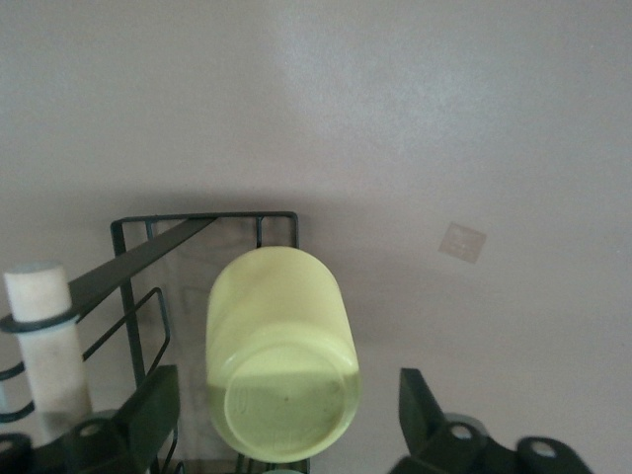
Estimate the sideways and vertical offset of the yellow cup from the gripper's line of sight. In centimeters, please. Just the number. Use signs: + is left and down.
0.3, -1.7
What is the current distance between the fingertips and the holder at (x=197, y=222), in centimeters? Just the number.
14.2
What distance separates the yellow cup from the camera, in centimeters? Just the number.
13.8
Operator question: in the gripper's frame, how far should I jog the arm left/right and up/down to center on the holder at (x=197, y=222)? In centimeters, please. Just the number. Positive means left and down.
7.1, -5.9
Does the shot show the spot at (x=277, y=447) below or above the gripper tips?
below
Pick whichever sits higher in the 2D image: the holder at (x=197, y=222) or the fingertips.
the holder at (x=197, y=222)
